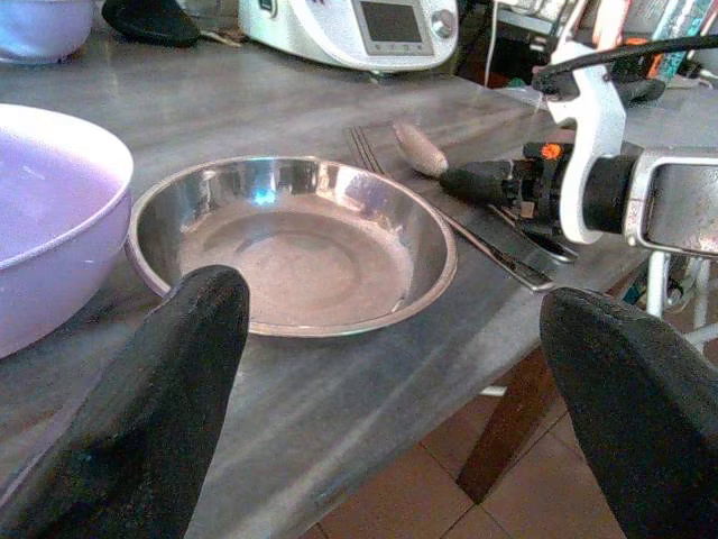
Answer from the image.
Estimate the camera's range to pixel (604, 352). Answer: 78 millimetres.
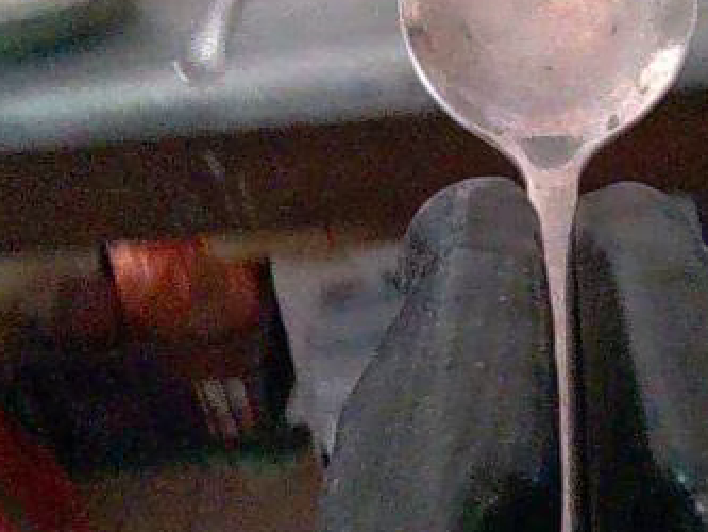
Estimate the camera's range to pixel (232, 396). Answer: 1088 millimetres.
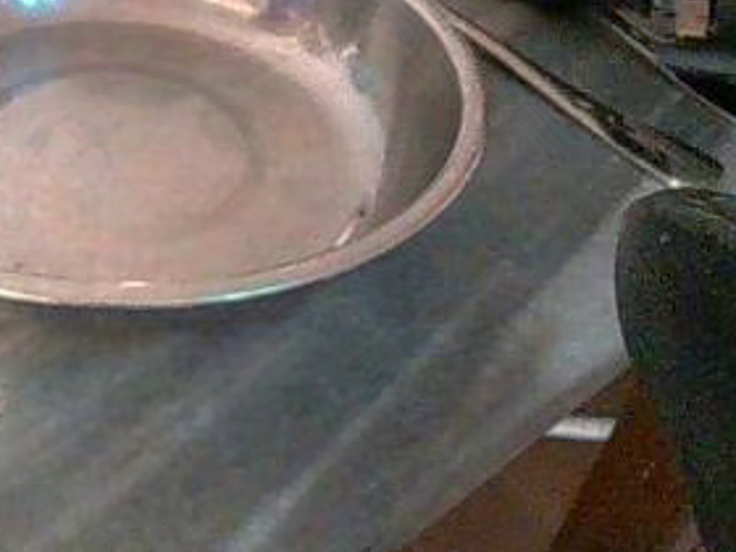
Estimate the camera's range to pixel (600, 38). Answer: 322 millimetres.
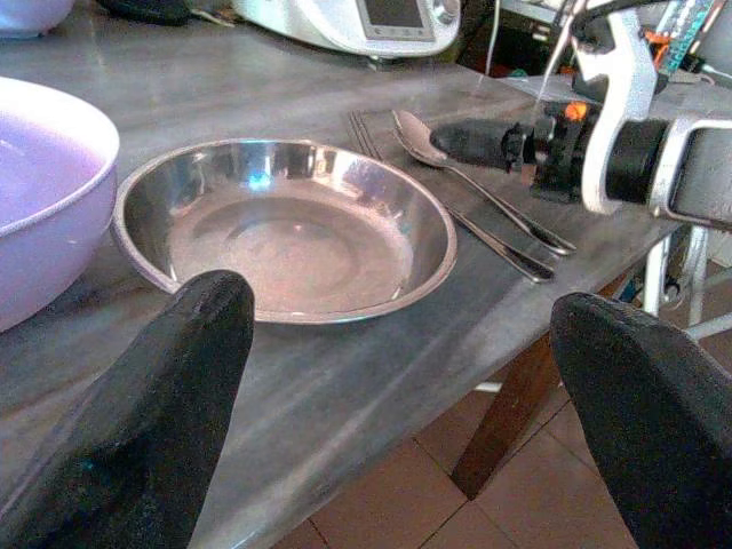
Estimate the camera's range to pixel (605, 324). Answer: 83 millimetres.
